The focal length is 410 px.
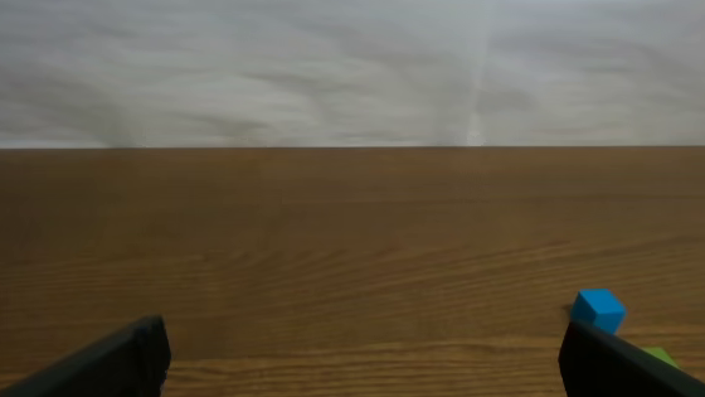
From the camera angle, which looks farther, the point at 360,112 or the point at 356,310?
the point at 360,112

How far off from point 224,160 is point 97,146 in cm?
19.7

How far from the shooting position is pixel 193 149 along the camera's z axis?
62.6 centimetres

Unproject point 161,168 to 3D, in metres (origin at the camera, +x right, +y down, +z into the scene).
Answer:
(-0.262, -0.042, 0.565)

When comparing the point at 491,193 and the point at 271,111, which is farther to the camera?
the point at 271,111

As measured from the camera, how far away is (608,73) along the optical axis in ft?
2.06

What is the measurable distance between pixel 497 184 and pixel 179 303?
16.50 inches

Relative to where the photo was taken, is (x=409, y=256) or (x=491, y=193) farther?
(x=491, y=193)

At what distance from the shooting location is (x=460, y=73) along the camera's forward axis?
1.988 ft

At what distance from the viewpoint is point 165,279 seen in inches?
14.65

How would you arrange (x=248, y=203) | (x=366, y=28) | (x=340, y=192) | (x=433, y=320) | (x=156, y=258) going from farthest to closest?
1. (x=366, y=28)
2. (x=340, y=192)
3. (x=248, y=203)
4. (x=156, y=258)
5. (x=433, y=320)

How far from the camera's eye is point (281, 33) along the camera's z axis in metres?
0.56

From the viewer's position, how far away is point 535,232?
0.46 meters

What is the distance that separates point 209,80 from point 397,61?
0.883 feet

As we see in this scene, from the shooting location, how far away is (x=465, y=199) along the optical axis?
1.699ft

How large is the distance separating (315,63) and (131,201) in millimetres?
301

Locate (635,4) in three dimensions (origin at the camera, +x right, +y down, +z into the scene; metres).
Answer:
(0.411, -0.282, 0.577)

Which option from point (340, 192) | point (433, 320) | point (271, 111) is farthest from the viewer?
point (271, 111)

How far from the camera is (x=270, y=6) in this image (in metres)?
0.54

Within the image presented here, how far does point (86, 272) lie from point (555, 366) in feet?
1.33

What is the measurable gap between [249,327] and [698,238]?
498mm

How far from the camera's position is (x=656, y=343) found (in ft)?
1.06

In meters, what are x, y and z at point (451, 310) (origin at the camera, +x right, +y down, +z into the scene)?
(0.085, 0.096, 0.348)
